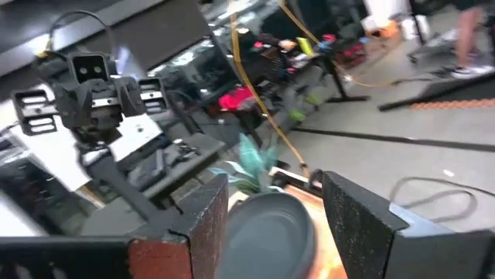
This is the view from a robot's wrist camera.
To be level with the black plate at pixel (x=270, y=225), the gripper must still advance 23.4 cm.
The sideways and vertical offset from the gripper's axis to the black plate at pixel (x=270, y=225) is 1.7 cm to the right and 21.5 cm down.
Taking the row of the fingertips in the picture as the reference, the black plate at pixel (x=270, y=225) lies below it.
